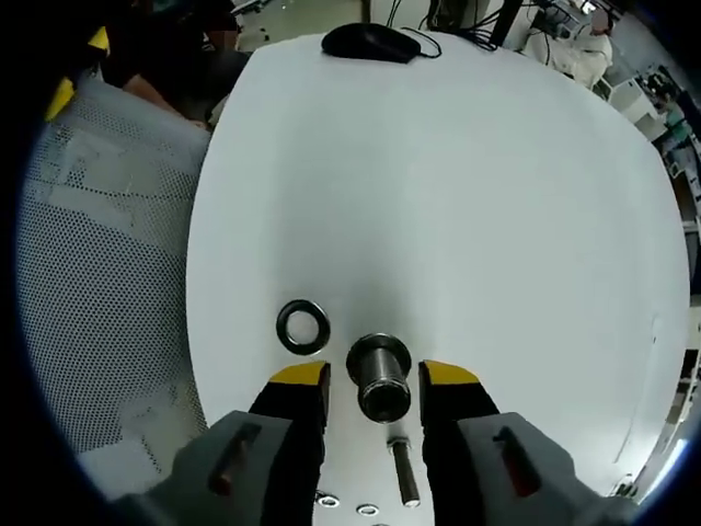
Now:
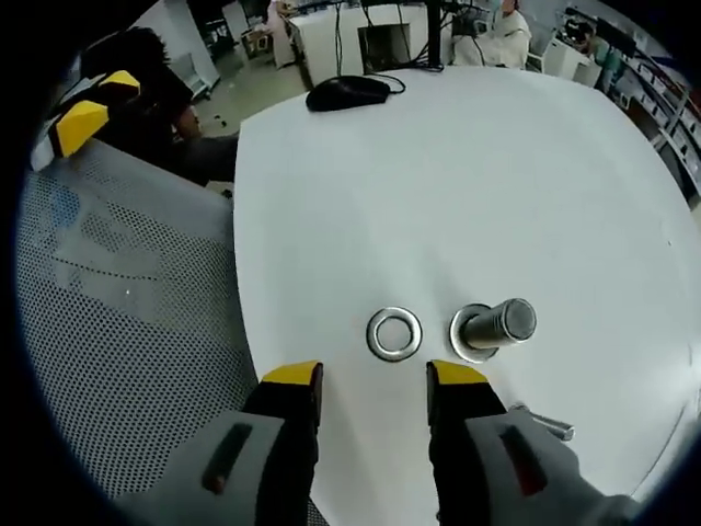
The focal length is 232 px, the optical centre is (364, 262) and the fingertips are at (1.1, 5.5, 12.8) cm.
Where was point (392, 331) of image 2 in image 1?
[302, 323]
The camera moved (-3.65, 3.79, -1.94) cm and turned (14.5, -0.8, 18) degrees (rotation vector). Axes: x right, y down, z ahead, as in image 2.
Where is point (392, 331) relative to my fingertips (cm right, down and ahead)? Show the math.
In image 1: (302, 323)
Lens distortion: small
Without the rotation = (302, 323) rotated by (-14.5, 0.8, -18) degrees = (333, 409)
Shift in y = 409 − 331 = 78 px
Pixels from centre = 409 − 262 = 147 px
Depth = (focal length × move down − pixels from centre × move ahead) / shift = (232 × 3.79 − 147 × (-1.94)) / 78 = (879.28 − (-285.18)) / 78 = 1164.46 / 78 = 14.9 cm
Right of the camera ≈ 1.8 cm
Down from the camera ≈ 4.6 cm
From the fingertips = (right, down, depth) − fingertips = (1.8, 4.6, 14.9) − (1.1, 5.5, 12.8) = (0.7, -0.9, 2.1) cm
Between the fingers? no
